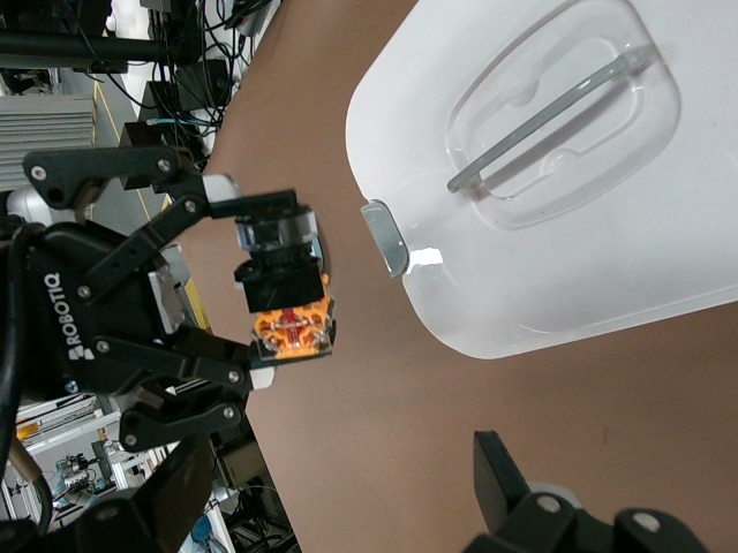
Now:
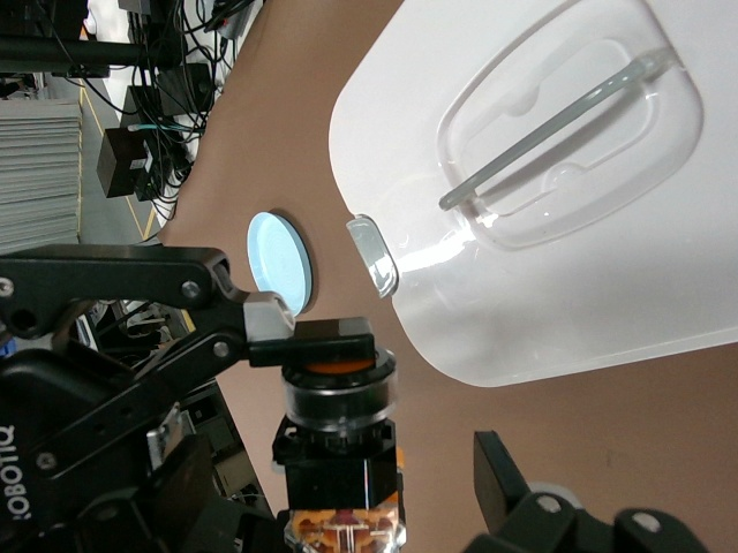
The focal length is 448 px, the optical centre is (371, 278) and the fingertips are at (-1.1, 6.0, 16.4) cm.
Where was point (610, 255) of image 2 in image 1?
[601, 232]
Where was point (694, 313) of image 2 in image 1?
[676, 283]
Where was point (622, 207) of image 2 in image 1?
[611, 189]
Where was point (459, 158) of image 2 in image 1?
[466, 145]
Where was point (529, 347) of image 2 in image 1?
[527, 318]
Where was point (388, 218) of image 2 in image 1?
[399, 202]
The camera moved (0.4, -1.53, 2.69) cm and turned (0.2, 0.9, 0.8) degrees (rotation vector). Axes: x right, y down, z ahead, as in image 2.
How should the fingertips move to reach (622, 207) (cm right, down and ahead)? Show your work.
Same point in image 1: (611, 189)
Lens distortion: small
Without the rotation = (611, 189) rotated by (-0.2, -0.9, -0.8) degrees = (601, 188)
Disparity in x = 601 − 622 = -21 px
Pixels from centre = 601 − 371 = 230 px
Depth = (focal length × move right − pixels from centre × move ahead) ÷ disparity = (448 × 0.4 − 230 × 2.69) ÷ (-21) = (179.2 − 618.7) ÷ (-21) = -439.5 ÷ (-21) = 20.9 cm
Right of the camera = (x − centre x) × depth ÷ focal length = (622 − 371) × 20.9 ÷ 448 = 11.7 cm
Down from the camera = (y − centre y) × depth ÷ focal length = (207 − 278) × 20.9 ÷ 448 = -3.3 cm
Offset = (right, down, depth) − fingertips = (11.7, -3.3, 20.9) − (-1.1, 6.0, 16.4) = (12.8, -9.3, 4.5) cm
Between the fingers? no
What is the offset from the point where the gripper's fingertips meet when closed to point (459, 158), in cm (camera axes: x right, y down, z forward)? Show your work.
Same point in image 1: (466, 145)
Lens distortion: small
Without the rotation = (466, 145) rotated by (-0.2, -0.9, -0.8) degrees = (457, 146)
Disparity in y = 146 − 158 = -12 px
Pixels from centre = 146 − 278 = -132 px
Depth = (focal length × move down − pixels from centre × move ahead) ÷ disparity = (448 × (-1.53) − (-132) × 2.69) ÷ (-12) = (-685.44 − (-355.08)) ÷ (-12) = -330.36 ÷ (-12) = 27.5 cm
Right of the camera = (x − centre x) × depth ÷ focal length = (459 − 371) × 27.5 ÷ 448 = 5.4 cm
Down from the camera = (y − centre y) × depth ÷ focal length = (158 − 278) × 27.5 ÷ 448 = -7.4 cm
Offset = (right, down, depth) − fingertips = (5.4, -7.4, 27.5) − (-1.1, 6.0, 16.4) = (6.5, -13.4, 11.1) cm
Between the fingers? no
